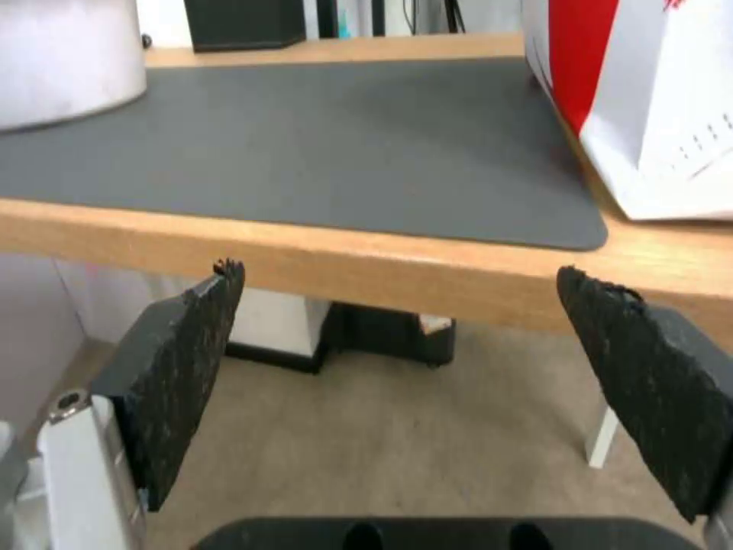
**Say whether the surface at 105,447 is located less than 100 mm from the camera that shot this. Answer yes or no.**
Yes.

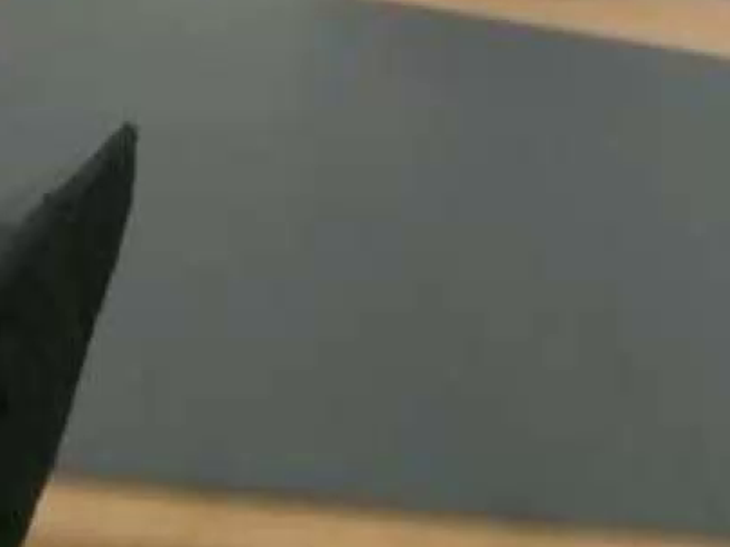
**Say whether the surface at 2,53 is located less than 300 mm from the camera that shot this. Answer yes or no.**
No.

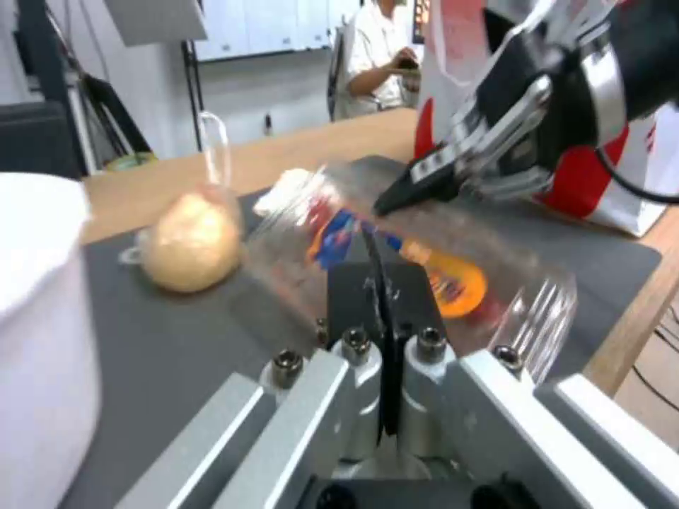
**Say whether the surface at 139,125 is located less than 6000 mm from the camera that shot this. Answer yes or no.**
Yes.

